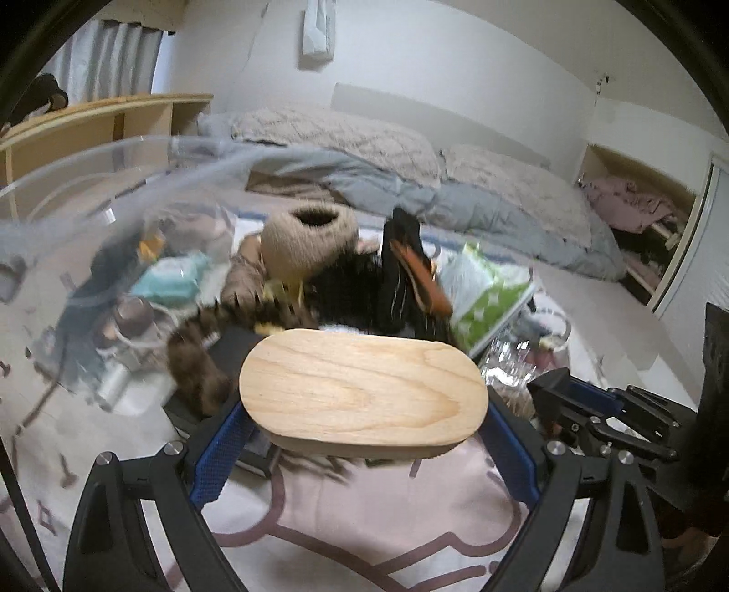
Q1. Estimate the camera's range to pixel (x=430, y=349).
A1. Looks like 10.4 centimetres.

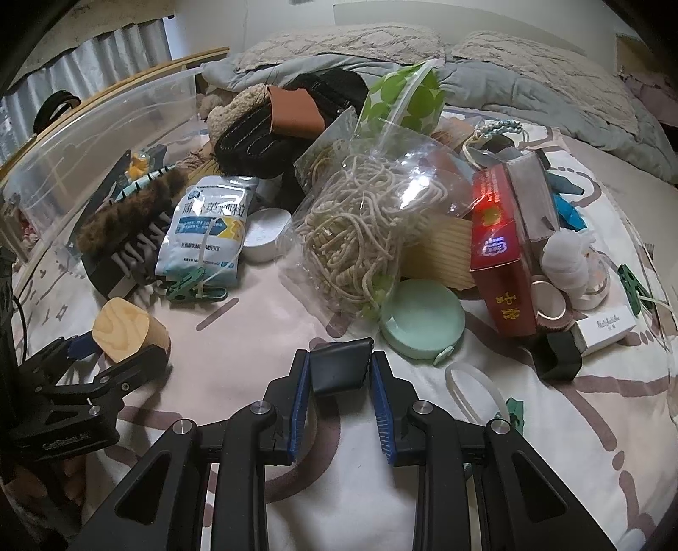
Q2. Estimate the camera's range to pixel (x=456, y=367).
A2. Looks like 12.7 centimetres.

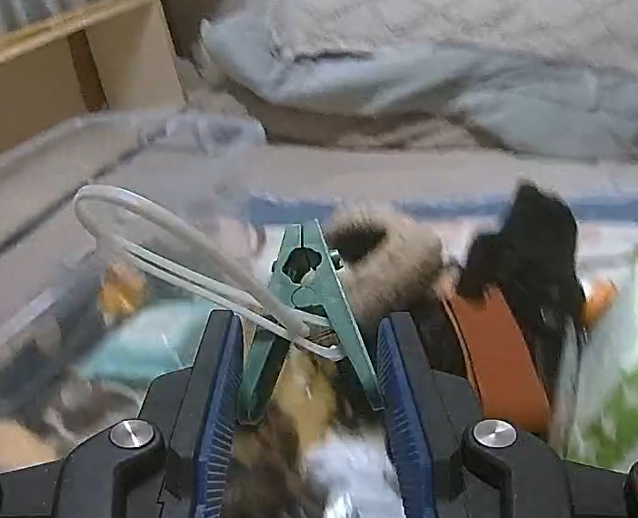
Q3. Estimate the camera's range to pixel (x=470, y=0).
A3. Looks like 80.3 centimetres.

